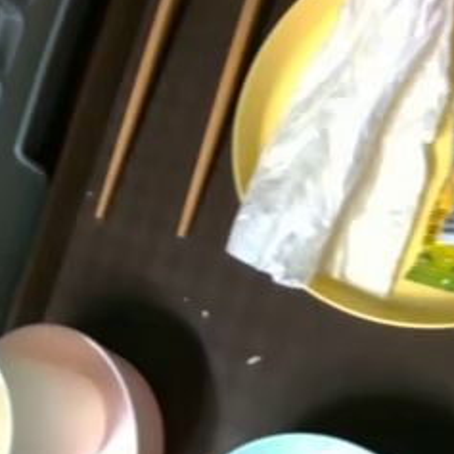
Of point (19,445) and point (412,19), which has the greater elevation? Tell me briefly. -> Point (19,445) is higher.
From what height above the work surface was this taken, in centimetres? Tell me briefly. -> It's 29.1 cm up.
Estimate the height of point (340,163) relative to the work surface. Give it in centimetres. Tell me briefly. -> Its height is 2.8 cm.
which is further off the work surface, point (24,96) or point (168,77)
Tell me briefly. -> It's point (24,96).
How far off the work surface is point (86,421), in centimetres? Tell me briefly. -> Its height is 4.0 cm.
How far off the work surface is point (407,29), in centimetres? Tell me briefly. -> It's 2.8 cm up.
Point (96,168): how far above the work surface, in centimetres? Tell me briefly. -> Its height is 0.0 cm.
